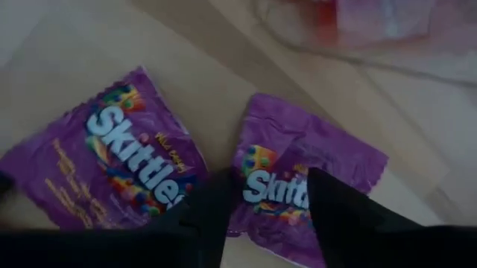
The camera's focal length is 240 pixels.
Does the purple packet @ (x=109, y=167) appear on the left or right relative to the tool tip?
left
